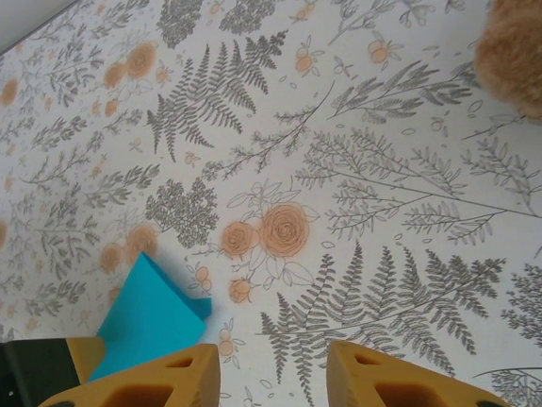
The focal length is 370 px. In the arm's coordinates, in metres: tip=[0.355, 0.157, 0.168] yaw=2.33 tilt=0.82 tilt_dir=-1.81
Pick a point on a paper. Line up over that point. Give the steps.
Paper: at (152, 315)
Spot straight below the gripper: (402, 326)
Offset right in the image: about -0.193 m
Offset up in the image: about 0.004 m
Image right, in the arm's axes = (cos(yaw), sin(yaw)) = (cos(2.33), sin(2.33)) = (-0.688, 0.725)
Image up, in the arm's axes = (-sin(yaw), cos(yaw)) = (-0.725, -0.688)
Move = offset right * image right + offset up * image up = -0.193 * (-0.688, 0.725) + 0.004 * (-0.725, -0.688) = (0.130, -0.143) m
Goal = tip + move = (0.355, 0.157) + (0.130, -0.143) = (0.485, 0.014) m
Length of the move = sqrt(0.130^2 + (-0.143)^2) = 0.193 m
Lined up already (within 0.02 m)? 0.193 >= 0.02, so no
